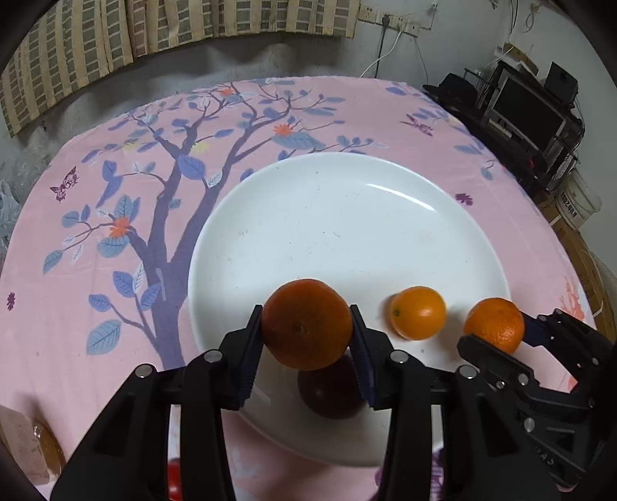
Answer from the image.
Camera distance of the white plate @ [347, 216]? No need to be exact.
Approx. 8 inches
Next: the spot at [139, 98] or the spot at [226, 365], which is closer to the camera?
The spot at [226, 365]
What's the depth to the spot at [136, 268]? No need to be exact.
Approx. 7 inches
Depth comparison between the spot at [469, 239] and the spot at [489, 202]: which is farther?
The spot at [489, 202]
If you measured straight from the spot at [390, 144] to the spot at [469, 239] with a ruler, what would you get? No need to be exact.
Approx. 7 inches
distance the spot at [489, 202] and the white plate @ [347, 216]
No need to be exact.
Approx. 9 inches
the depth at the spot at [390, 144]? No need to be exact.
Approx. 12 inches
